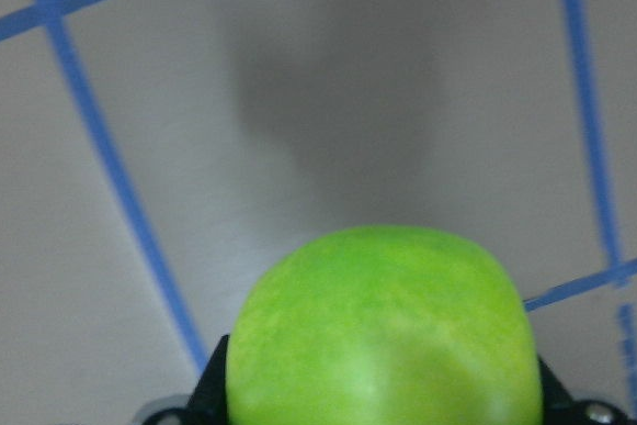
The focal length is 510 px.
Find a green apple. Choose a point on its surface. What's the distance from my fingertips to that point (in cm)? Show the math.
Where the fingertips would meet: pixel (369, 351), depth: about 16.0 cm
Green apple: pixel (384, 326), depth: about 11.0 cm
Ahead = object depth - fingertip depth = 11.0 - 16.0 = -5.0 cm
Right of the fingertips: about -0.1 cm
Down from the fingertips: about -2.3 cm
Distance = sqrt(ahead^2 + right^2 + down^2) = sqrt((-5.0)^2 + (-0.1)^2 + (-2.3)^2) = 5.5 cm
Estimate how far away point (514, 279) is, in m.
0.290
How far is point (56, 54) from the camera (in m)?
0.243
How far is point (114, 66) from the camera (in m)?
0.246
